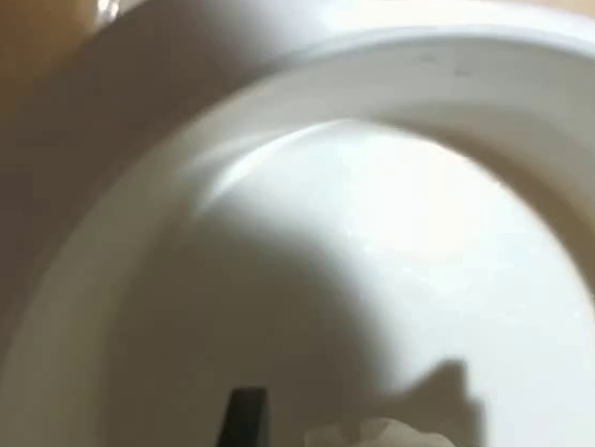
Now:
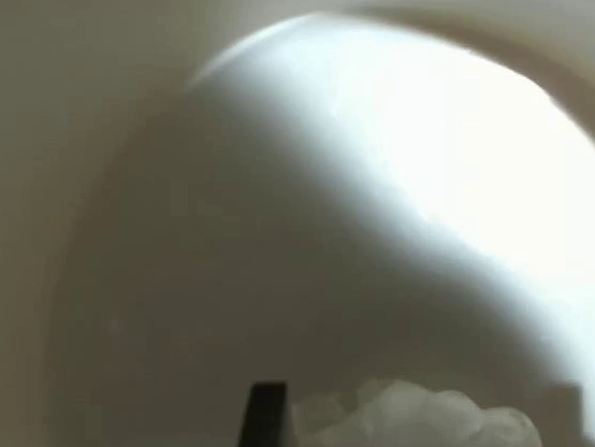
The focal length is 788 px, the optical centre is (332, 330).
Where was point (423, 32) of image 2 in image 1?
[427, 140]
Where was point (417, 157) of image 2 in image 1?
[414, 239]
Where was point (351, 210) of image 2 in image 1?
[358, 278]
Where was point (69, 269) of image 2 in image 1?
[122, 312]
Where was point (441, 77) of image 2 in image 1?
[439, 177]
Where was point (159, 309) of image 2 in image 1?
[194, 350]
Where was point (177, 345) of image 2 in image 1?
[207, 380]
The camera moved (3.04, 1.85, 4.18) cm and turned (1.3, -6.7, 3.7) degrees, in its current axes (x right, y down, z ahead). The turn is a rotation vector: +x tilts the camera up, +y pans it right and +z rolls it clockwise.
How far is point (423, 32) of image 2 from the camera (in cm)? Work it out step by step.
Match in image 1: (427, 140)
Lens distortion: small
Without the rotation = (427, 140) rotated by (-1.3, 6.7, -3.7) degrees = (509, 146)
Parallax in y = 146 - 32 = 114 px
Pixels from centre = 146 - 330 = -184 px
Depth = (focal length * move down - pixels from centre * move ahead) / parallax = (788 * 1.85 - (-184) * 4.18) / 114 = (1457.8 - (-769.12)) / 114 = 2226.92 / 114 = 19.5 cm
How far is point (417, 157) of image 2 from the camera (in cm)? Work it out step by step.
Match in image 1: (414, 239)
Lens distortion: small
Without the rotation = (414, 239) rotated by (-1.3, 6.7, -3.7) degrees = (503, 247)
Parallax in y = 247 - 157 = 90 px
Pixels from centre = 247 - 330 = -83 px
Depth = (focal length * move down - pixels from centre * move ahead) / parallax = (788 * 1.85 - (-83) * 4.18) / 90 = (1457.8 - (-346.94)) / 90 = 1804.74 / 90 = 20.1 cm
